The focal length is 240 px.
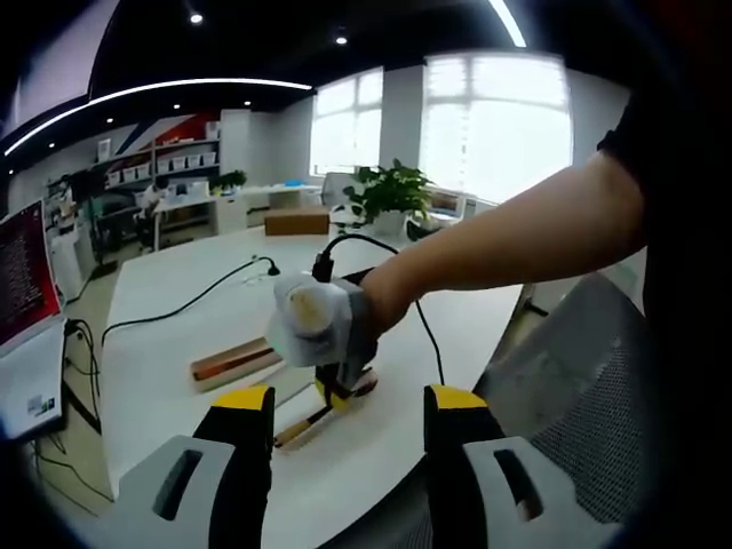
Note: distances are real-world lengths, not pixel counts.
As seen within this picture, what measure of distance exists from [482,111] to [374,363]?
2.655m

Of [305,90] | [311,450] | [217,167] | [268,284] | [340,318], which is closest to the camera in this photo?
[340,318]

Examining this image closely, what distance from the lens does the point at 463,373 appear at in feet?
1.222

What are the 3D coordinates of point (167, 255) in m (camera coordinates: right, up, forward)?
(-0.786, 0.090, 0.787)

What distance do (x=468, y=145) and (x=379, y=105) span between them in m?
1.493

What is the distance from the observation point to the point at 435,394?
0.311 ft

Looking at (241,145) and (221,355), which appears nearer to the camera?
(221,355)

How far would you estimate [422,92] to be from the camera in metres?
2.172

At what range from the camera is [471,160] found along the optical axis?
211.2 centimetres

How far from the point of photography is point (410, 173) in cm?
103.3

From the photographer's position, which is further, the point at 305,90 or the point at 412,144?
the point at 305,90

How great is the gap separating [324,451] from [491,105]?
9.273 feet

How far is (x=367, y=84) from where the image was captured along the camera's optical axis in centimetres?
276.1

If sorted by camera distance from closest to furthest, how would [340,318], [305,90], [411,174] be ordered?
[340,318] → [411,174] → [305,90]

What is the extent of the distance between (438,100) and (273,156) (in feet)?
14.238

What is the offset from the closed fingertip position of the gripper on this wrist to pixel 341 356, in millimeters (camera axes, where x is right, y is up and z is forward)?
(-9, -15, 67)

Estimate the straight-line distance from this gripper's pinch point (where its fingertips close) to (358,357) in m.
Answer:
0.094

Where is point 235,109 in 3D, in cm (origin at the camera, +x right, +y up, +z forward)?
(-278.3, 388.2, 408.3)

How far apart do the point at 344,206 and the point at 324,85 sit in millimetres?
3972

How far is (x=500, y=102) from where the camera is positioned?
160.9cm

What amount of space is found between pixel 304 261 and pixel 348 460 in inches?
25.21

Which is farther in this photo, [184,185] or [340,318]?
[184,185]

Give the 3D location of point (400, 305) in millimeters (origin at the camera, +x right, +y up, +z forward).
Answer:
(41, -26, 217)

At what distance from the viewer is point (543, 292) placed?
1929 mm

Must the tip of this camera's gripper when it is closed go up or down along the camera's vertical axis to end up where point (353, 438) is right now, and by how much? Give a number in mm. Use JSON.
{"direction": "down", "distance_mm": 160}

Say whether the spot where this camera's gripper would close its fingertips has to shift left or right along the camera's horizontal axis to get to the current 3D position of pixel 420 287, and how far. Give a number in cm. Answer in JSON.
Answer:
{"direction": "right", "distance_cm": 6.1}

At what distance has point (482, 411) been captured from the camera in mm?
78
